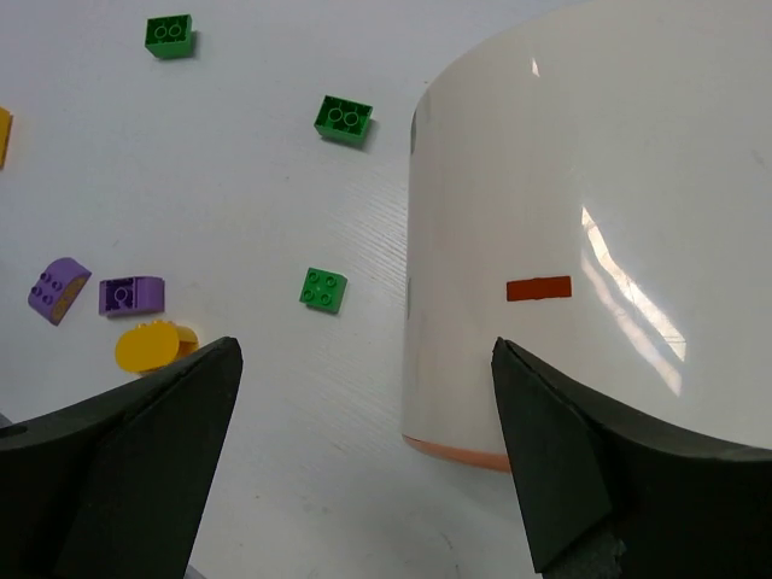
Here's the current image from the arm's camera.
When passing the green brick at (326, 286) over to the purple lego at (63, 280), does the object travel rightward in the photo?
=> no
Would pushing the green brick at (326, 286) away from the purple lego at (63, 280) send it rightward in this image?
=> yes
